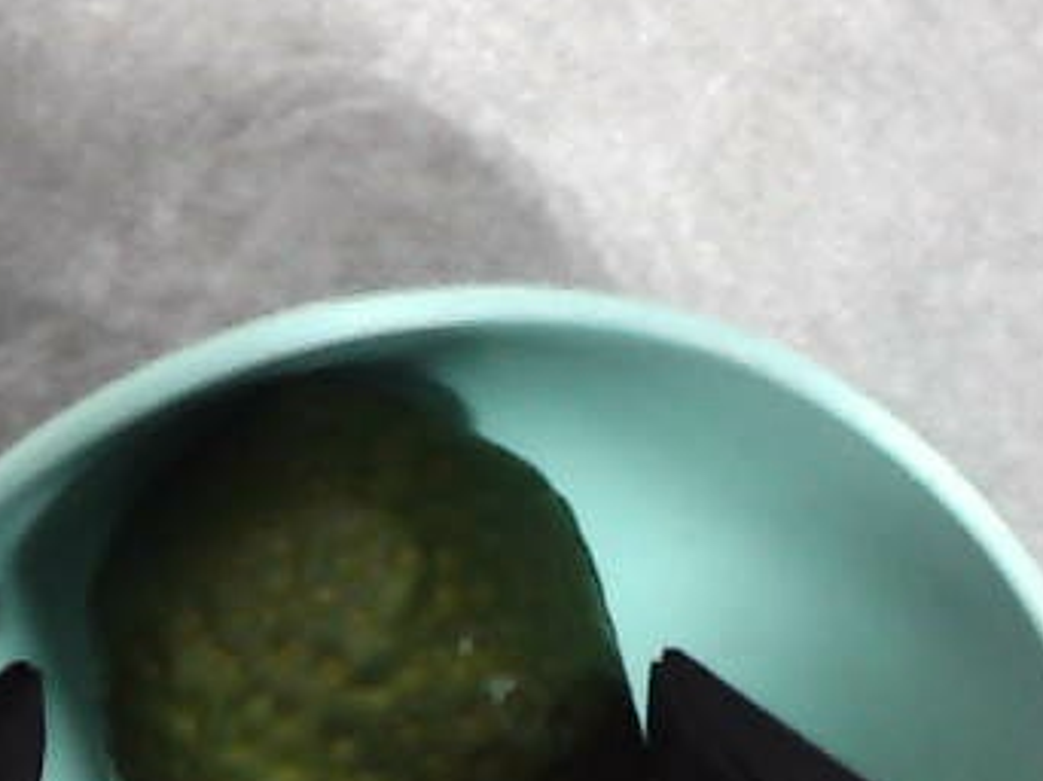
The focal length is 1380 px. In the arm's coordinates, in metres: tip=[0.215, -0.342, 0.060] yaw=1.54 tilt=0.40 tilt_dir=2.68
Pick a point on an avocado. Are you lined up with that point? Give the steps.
Avocado: at (376, 758)
Going straight down, the gripper lands at: (363, 697)
Error right in the image ≈ -0.003 m
Error up in the image ≈ 0.000 m
Image right, in the arm's axes = (cos(yaw), sin(yaw)) = (cos(1.54), sin(1.54)) = (0.031, 1.000)
Image up, in the arm's axes = (-sin(yaw), cos(yaw)) = (-1.000, 0.031)
Move = error right × image right + error up × image up = -0.003 × (0.031, 1.000) + 0.000 × (-1.000, 0.031) = (0.000, -0.003) m
New position = tip + move = (0.215, -0.342) + (0.000, -0.003) = (0.215, -0.345) m
Distance to move = √(0.000² + (-0.003)²) = 0.003 m
Lined up (within 0.02 m)? 0.003 < 0.02, so yes
